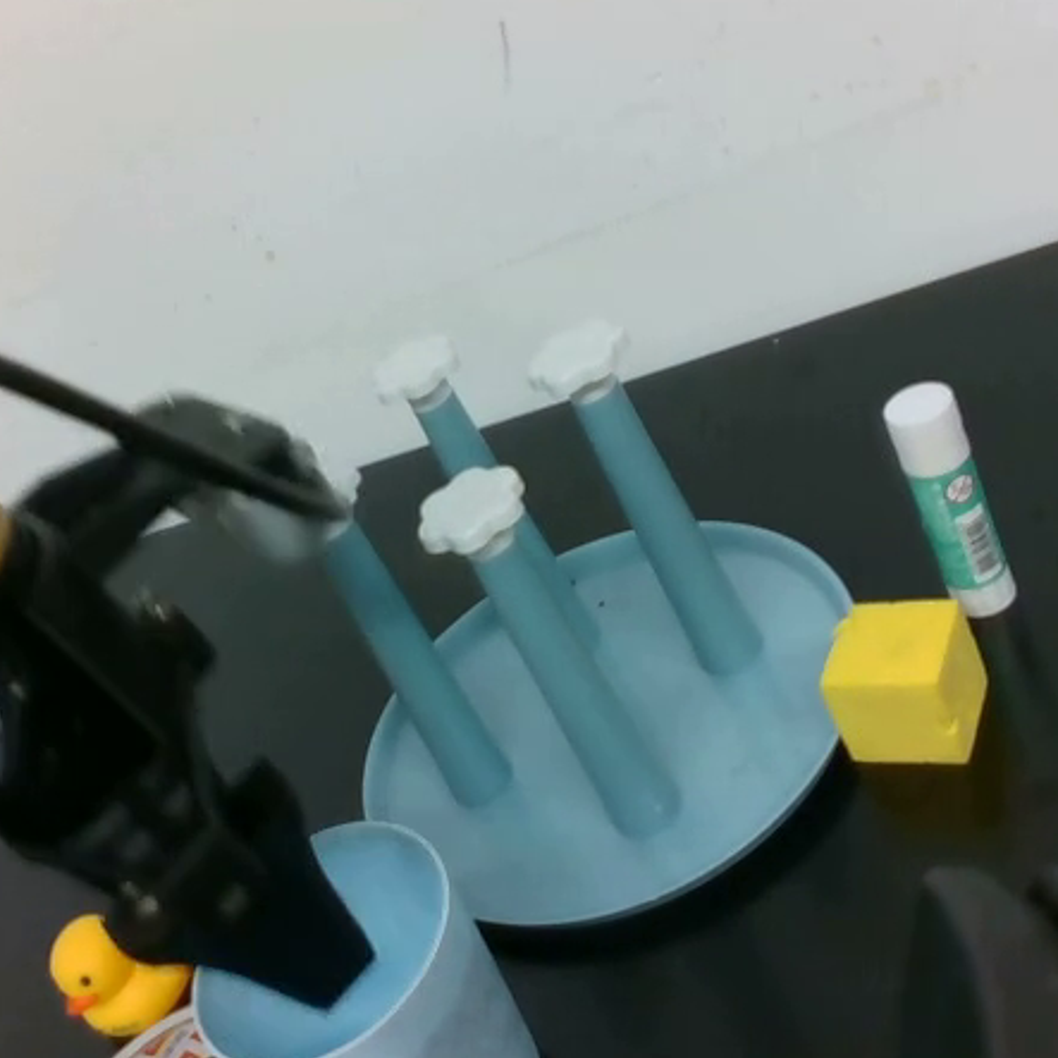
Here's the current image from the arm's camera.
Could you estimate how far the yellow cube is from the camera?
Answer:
It's roughly 370 millimeters from the lens.
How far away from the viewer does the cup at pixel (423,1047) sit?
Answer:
Around 331 millimeters.
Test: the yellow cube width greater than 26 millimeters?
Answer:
yes
